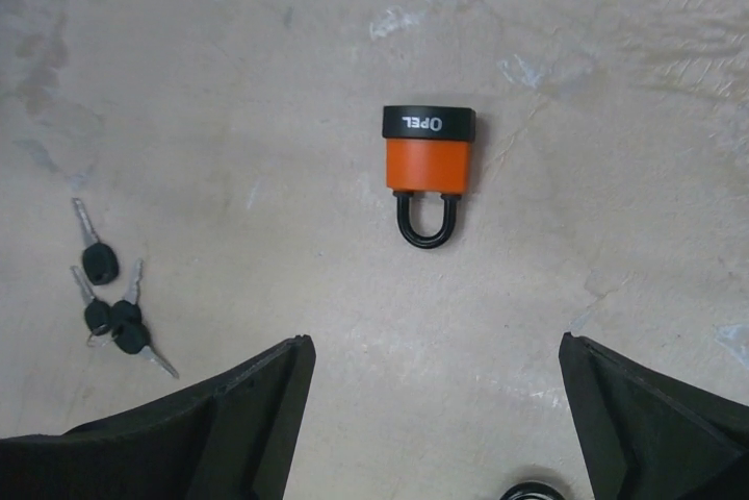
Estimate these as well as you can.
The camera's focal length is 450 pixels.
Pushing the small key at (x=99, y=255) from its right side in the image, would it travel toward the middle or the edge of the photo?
the edge
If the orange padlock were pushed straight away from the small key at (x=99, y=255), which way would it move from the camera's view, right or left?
right
